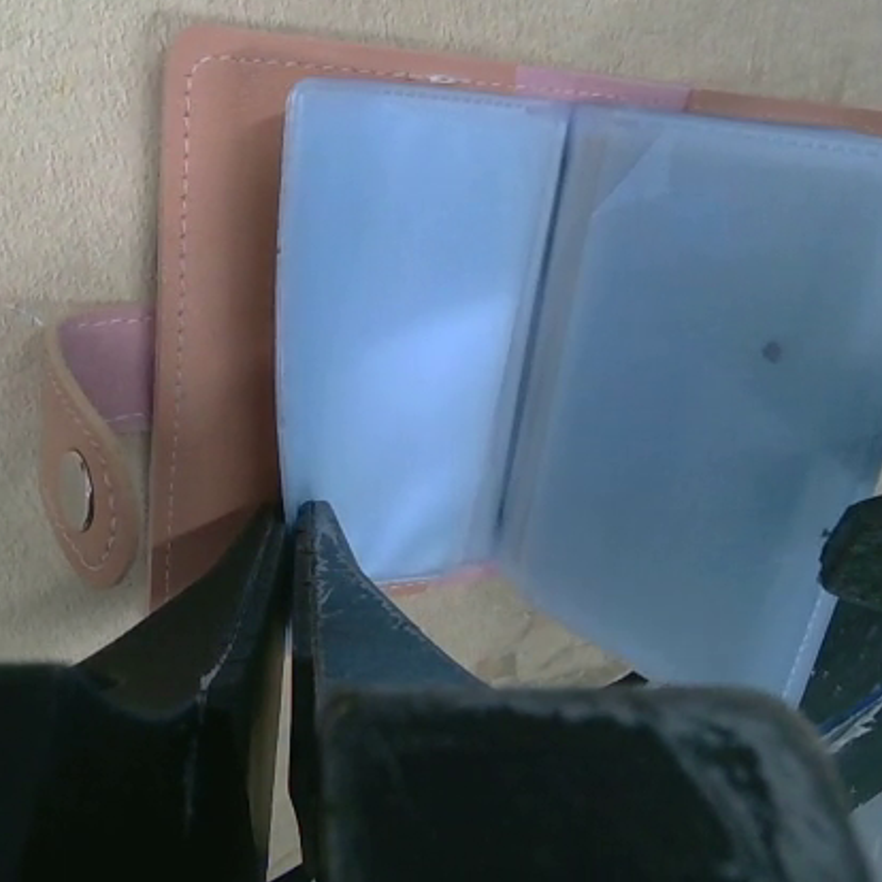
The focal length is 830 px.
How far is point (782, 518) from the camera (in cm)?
12.3
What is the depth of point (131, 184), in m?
0.124
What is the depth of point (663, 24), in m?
0.153
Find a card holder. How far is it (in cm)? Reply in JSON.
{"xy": [599, 346], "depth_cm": 14.3}
